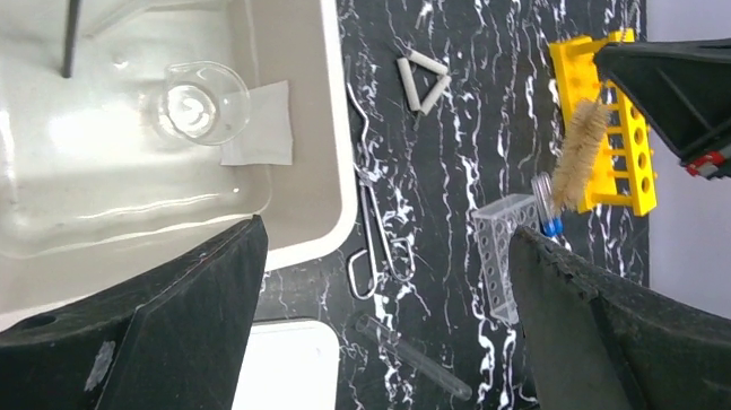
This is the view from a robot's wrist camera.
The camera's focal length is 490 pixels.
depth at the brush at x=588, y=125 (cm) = 34
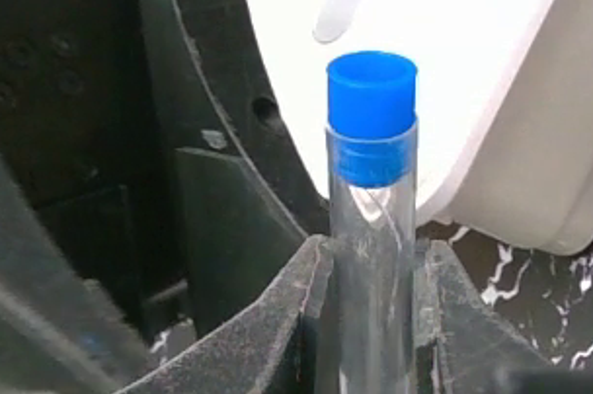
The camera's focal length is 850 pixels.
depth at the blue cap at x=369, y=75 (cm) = 12
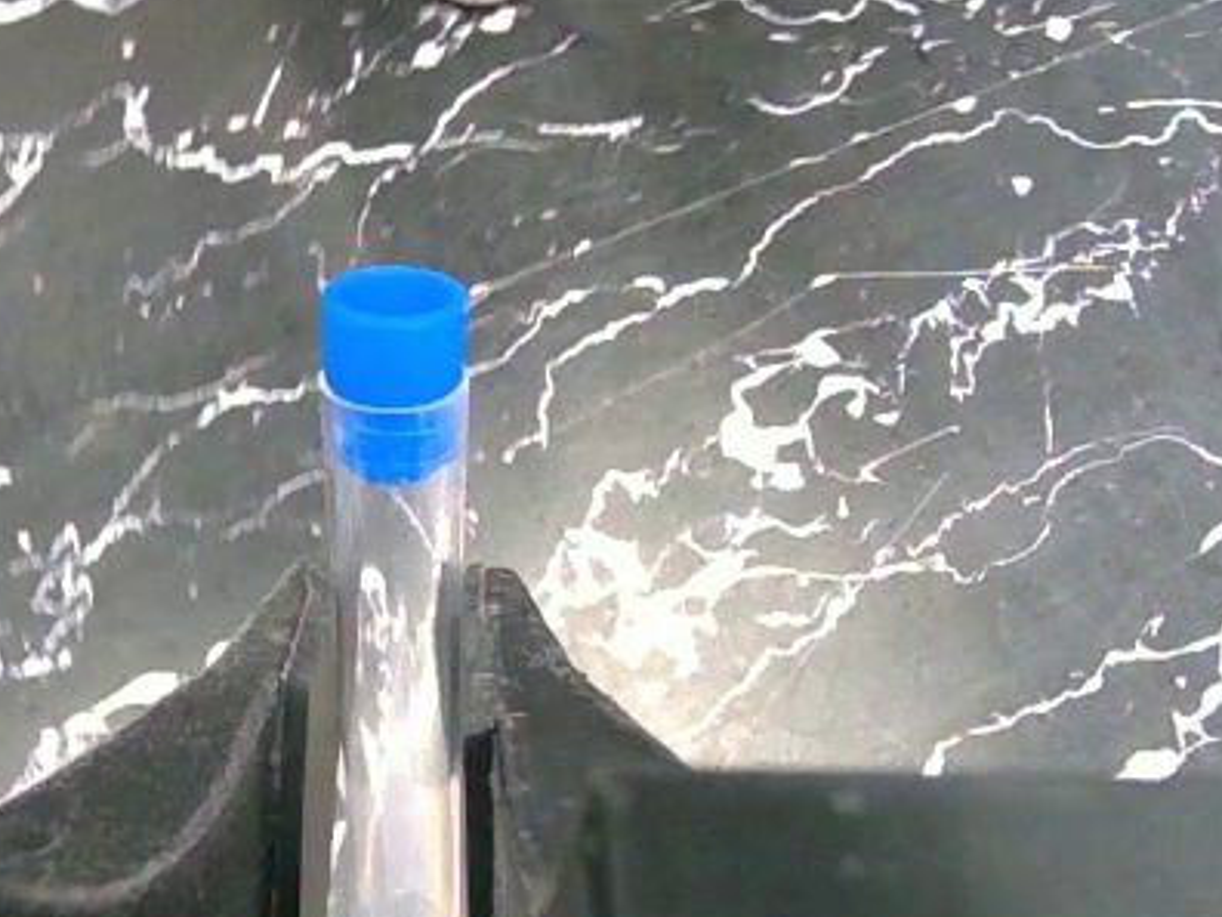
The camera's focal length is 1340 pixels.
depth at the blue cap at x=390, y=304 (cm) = 12
